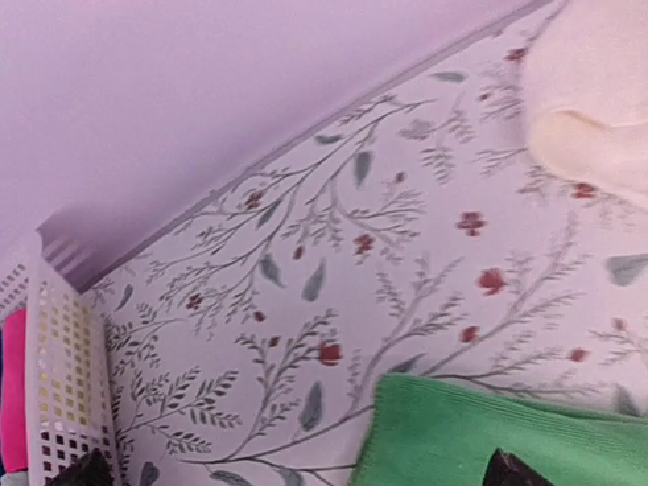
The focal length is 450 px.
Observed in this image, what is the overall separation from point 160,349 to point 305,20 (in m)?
0.28

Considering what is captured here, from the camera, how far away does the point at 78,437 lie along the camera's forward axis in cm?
26.1

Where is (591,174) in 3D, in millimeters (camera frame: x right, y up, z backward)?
(160, 41, -235)

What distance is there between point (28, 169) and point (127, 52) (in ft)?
0.46

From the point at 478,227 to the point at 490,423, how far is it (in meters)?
0.12

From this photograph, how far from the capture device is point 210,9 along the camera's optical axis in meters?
0.28

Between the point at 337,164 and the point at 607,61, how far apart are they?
0.698 feet

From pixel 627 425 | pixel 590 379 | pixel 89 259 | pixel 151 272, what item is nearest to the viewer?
pixel 627 425

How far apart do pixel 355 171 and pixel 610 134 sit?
178 millimetres

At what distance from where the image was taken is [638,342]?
7.52 inches

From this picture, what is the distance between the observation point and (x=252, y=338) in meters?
0.30

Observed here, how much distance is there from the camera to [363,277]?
0.928 feet

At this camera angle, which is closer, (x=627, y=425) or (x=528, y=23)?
(x=627, y=425)

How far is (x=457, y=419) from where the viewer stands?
20.4 cm

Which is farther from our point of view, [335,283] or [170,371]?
[170,371]

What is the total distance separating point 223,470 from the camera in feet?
0.87

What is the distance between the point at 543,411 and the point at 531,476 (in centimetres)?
13.1

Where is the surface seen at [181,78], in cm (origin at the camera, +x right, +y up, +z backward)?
(-10.6, 12.5, -31.3)

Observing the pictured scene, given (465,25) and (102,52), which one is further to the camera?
(465,25)

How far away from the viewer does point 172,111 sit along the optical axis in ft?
1.09

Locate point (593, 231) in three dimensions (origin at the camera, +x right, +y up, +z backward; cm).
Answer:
(15.4, 0.7, -22.7)

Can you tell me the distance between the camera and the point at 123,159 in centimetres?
35.1

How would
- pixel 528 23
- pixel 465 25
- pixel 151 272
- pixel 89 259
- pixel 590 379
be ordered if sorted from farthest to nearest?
pixel 89 259 > pixel 151 272 > pixel 465 25 > pixel 528 23 > pixel 590 379
